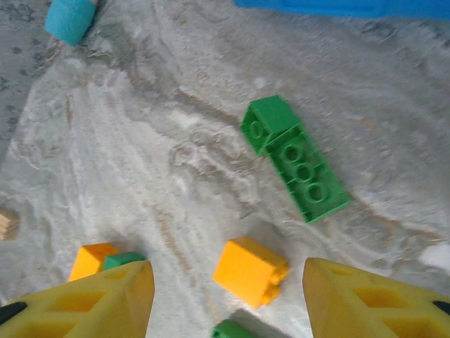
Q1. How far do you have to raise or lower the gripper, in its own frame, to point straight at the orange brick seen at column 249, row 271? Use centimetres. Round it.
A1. 7 centimetres down.

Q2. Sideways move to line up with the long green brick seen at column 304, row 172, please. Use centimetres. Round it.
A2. 5 centimetres to the right.

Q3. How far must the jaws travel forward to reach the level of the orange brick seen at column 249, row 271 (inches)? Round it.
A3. About 3 inches.

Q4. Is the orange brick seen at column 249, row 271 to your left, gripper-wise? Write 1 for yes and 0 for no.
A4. 0

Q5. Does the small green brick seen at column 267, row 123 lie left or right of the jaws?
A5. Right.

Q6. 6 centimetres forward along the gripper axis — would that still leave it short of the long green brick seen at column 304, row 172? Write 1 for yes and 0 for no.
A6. 1

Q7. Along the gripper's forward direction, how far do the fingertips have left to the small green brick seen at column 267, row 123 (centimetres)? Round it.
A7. About 12 centimetres.

